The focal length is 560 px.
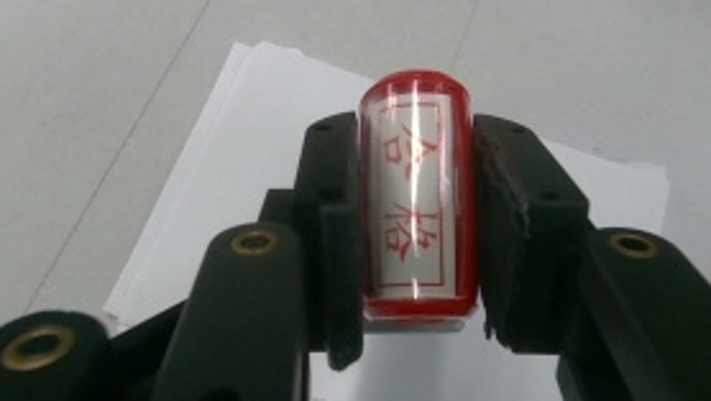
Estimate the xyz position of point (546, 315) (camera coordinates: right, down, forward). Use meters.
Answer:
(0.030, 0.018, 0.087)

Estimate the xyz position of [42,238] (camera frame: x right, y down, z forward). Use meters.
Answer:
(-0.097, 0.012, 0.175)

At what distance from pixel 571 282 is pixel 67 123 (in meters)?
0.170

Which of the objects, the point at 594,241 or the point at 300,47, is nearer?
the point at 594,241

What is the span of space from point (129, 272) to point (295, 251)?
11.2 cm

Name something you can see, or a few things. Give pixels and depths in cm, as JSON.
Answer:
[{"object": "red stamp", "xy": [418, 197], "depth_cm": 10.2}]

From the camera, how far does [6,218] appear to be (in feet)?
0.578

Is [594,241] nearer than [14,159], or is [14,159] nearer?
[594,241]

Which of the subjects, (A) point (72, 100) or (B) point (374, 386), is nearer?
(B) point (374, 386)

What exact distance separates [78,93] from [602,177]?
18.1cm

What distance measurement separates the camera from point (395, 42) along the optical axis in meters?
0.205

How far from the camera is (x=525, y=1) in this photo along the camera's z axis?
0.216 metres

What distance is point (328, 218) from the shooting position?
0.082 metres

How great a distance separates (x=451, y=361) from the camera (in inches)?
6.52

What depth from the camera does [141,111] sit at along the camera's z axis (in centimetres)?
19.1

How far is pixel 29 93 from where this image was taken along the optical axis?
0.191 meters

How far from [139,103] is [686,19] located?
0.210 metres

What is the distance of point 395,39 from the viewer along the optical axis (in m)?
0.206
